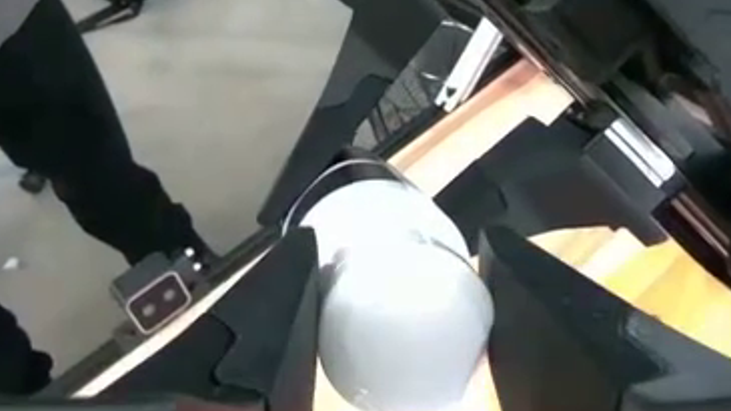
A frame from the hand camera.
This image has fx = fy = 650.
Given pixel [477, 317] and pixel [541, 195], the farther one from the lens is pixel [541, 195].
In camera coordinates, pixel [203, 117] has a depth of 186.7 centimeters.
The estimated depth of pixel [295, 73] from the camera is 196.3 centimeters.
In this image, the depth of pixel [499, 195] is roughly 16.2 centimeters.
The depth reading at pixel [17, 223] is 162.9 centimeters.
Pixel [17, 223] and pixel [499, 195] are 173.0 centimeters apart.
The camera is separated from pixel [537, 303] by 8.2 centimeters.
